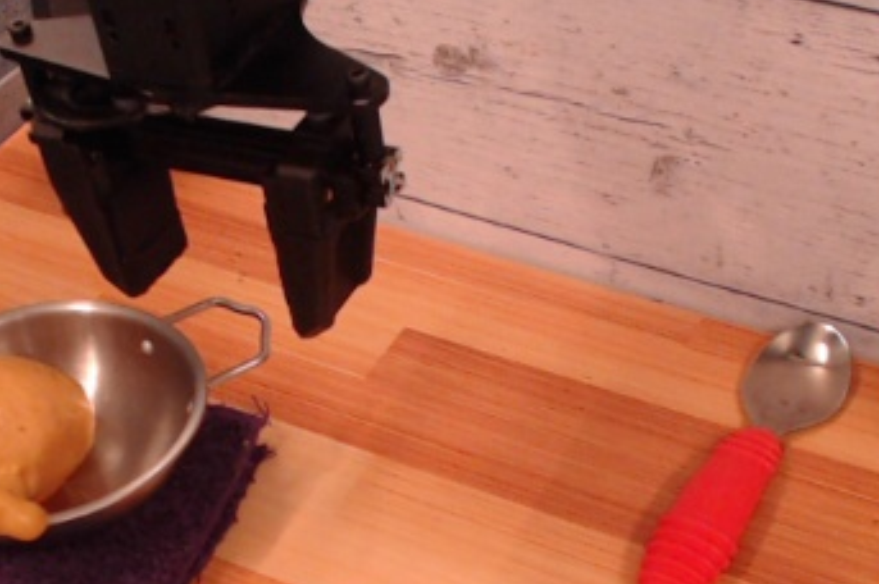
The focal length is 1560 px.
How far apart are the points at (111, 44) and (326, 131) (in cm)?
5.1
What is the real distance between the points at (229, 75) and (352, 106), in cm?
3.2
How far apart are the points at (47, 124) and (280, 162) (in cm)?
6.1
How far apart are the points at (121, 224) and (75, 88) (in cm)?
3.6
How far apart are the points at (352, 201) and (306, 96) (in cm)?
2.8
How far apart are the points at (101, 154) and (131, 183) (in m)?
0.018
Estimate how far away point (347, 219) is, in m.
0.356
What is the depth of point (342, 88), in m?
0.335
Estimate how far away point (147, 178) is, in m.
0.396
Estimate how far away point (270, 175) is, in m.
0.347
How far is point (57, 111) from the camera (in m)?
0.372
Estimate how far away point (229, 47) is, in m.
0.343
